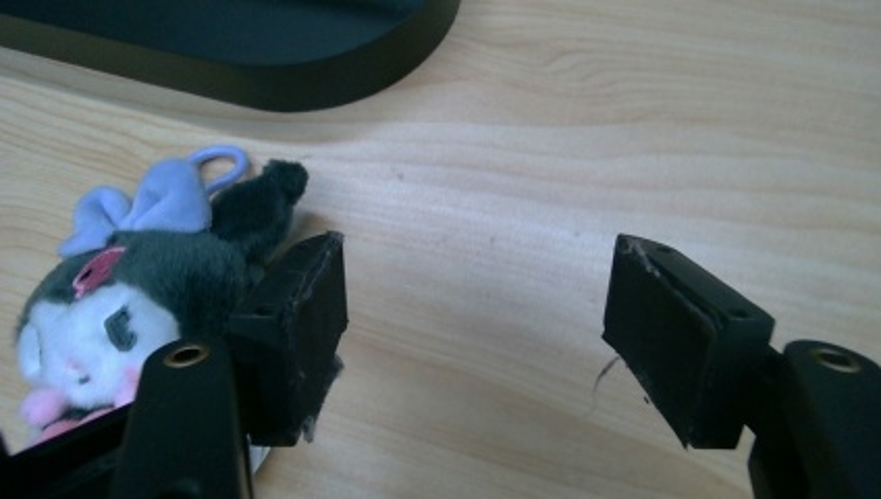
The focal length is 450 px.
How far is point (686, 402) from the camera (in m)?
0.077
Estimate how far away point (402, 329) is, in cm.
16.7
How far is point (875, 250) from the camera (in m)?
0.171
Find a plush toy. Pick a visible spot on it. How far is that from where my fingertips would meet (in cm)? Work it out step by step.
Where the fingertips would meet: at (475, 284), depth ≈ 11.2 cm
Plush toy: at (163, 252), depth ≈ 13.2 cm
Forward = object depth − fingertip depth = 13.2 − 11.2 = 2.0 cm
Right of the fingertips ≈ -9.0 cm
Down from the fingertips ≈ -0.8 cm
Total distance = √(forward² + right² + down²) = √(2.0² + (-9.0)² + (-0.8)²) = 9.3 cm
